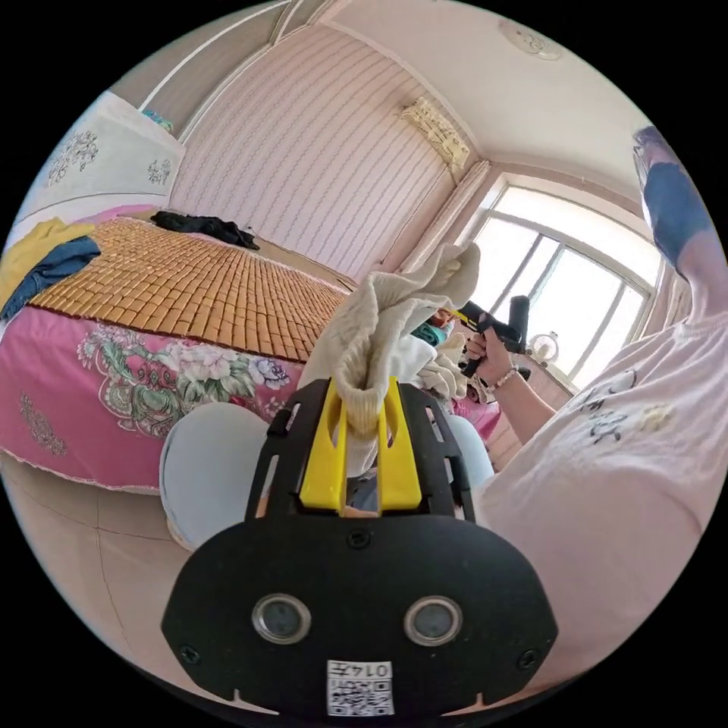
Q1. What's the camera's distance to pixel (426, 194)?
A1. Roughly 2.07 m.

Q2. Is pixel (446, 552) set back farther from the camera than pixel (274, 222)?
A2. No

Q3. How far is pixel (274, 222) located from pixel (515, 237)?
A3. approx 2.70 m

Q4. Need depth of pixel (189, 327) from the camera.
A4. The camera is 0.28 m from pixel (189, 327).

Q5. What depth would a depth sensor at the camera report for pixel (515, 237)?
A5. Its depth is about 1.87 m.

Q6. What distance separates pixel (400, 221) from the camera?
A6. Looks like 2.24 m.

